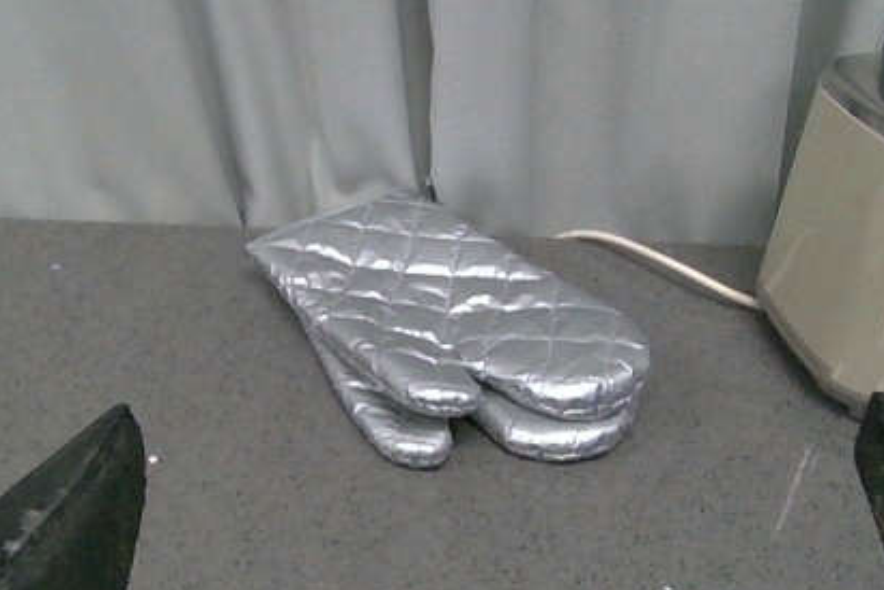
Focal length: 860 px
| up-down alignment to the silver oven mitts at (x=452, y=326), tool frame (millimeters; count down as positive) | 231 |
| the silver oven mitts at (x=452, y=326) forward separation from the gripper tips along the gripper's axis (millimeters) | 364 |
